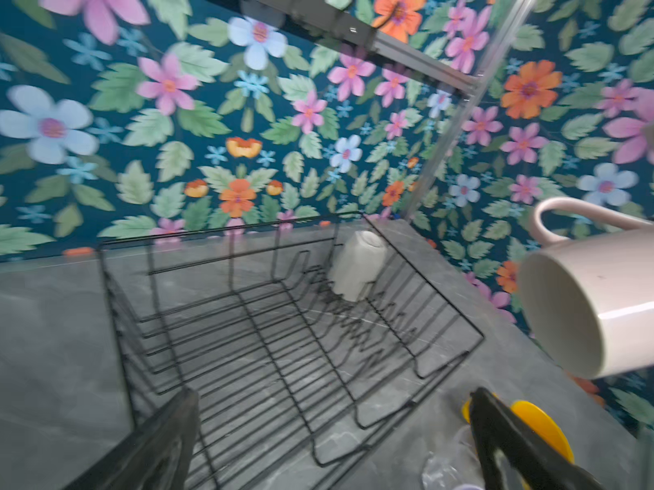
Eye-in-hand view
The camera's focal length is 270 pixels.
From where this photo was taken, how far away is point (117,395)?
=> 325 millimeters
Find the distance between point (648,340) and the camera.
=> 143 millimeters
I need the depth offset of point (488,74) relative to point (352,20), please.
=> 267 millimeters
